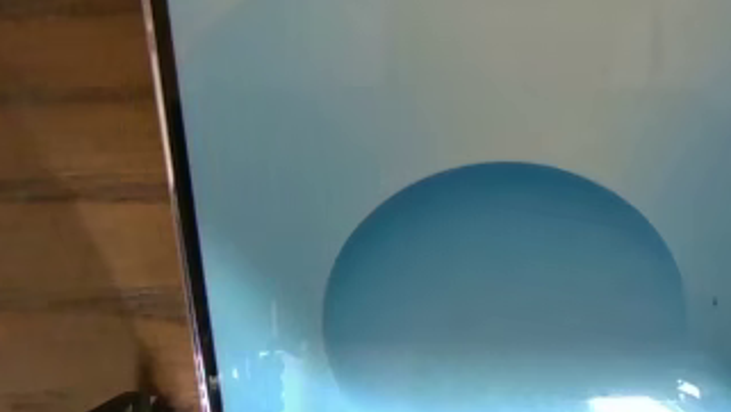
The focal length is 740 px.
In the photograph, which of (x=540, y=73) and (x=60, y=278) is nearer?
(x=540, y=73)

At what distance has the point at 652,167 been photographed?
0.074 meters

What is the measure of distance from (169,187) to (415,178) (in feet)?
0.094

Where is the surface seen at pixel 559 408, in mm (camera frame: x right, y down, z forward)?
(23, 24, 86)

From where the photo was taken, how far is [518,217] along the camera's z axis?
0.078 metres

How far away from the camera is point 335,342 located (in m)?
0.087

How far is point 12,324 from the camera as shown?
0.321 feet

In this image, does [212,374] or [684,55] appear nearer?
[684,55]

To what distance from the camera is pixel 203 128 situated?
0.079 metres

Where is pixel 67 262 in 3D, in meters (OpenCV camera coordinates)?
(-0.034, 0.007, 0.094)

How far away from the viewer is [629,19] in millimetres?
69

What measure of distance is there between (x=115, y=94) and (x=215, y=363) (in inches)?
1.27

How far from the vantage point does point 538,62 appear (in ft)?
0.237

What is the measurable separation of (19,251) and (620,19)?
0.239 feet

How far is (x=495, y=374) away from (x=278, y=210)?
0.102ft

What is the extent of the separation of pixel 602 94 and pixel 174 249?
5.2 centimetres

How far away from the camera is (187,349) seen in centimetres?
9.7

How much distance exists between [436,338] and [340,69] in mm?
32

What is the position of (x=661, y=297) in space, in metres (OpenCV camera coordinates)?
(0.033, 0.010, 0.079)

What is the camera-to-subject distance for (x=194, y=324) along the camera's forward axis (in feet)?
0.295

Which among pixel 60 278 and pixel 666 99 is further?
pixel 60 278
